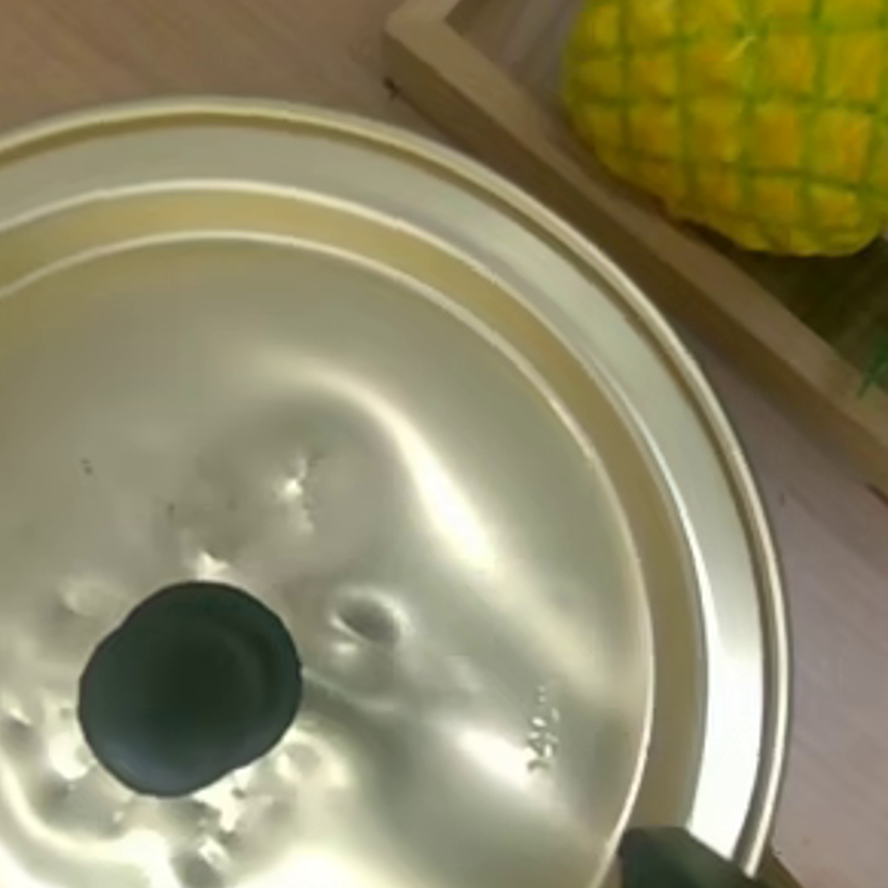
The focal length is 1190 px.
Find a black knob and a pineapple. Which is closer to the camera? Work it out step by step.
Black knob: at (190, 688), depth ~ 15.1 cm
Pineapple: at (773, 22), depth ~ 18.0 cm
Compare the depths: 15.1 < 18.0
Closer to the camera: black knob
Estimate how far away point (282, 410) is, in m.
0.177
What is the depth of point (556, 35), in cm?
23.5
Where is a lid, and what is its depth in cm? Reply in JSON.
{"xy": [202, 526], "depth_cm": 17.6}
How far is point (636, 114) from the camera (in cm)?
19.6
